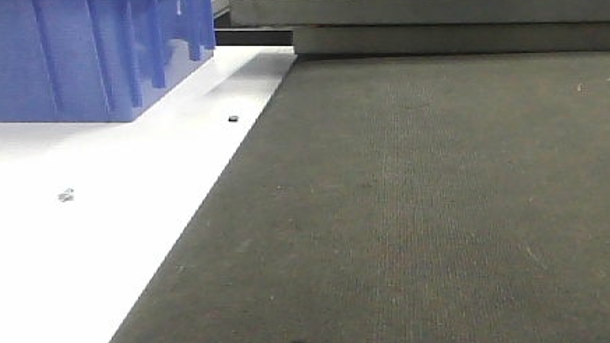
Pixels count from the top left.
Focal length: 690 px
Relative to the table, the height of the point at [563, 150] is 0.000 meters.
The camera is 0.207 meters above the table.
